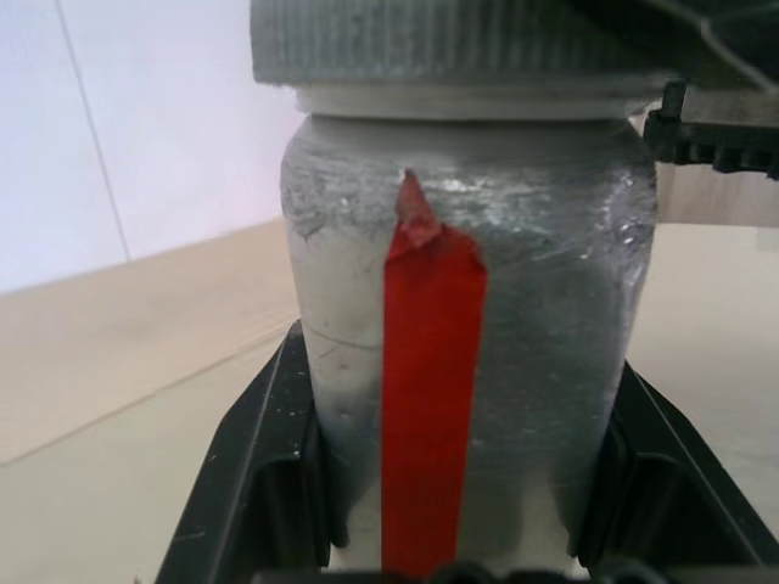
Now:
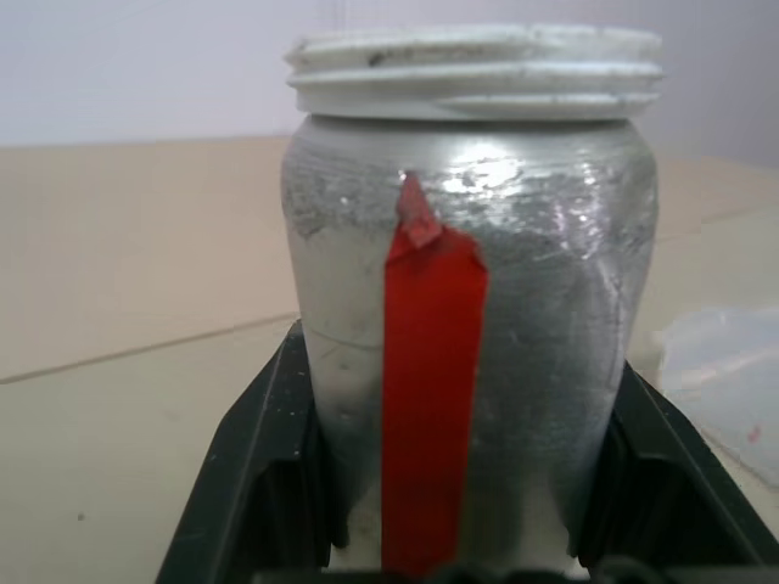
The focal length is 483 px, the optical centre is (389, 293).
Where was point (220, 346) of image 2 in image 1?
[52, 456]
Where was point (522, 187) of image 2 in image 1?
moved
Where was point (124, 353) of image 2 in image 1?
out of view
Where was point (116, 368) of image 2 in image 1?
out of view
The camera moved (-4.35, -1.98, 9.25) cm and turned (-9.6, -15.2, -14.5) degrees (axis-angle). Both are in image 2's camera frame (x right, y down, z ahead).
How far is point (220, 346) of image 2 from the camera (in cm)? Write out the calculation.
Match in image 1: (52, 456)
Lens distortion: small
With the camera's turn undone = (52, 456) rotated by (9.6, 15.2, 14.5) degrees = (206, 295)
Shift in y = 295 − 346 = -51 px
Pixels from centre = 295 − 293 = 2 px
Depth = (focal length × move down − pixels from centre × move ahead) ÷ shift = (483 × (-1.98) − 2 × 9.25) ÷ (-51) = (-956.34 − 18.5) ÷ (-51) = -974.84 ÷ (-51) = 19.1 cm
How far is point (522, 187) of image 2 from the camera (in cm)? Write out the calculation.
Match in image 1: it moved, so can't triangulate
Estimated depth ≈ 5.3 cm
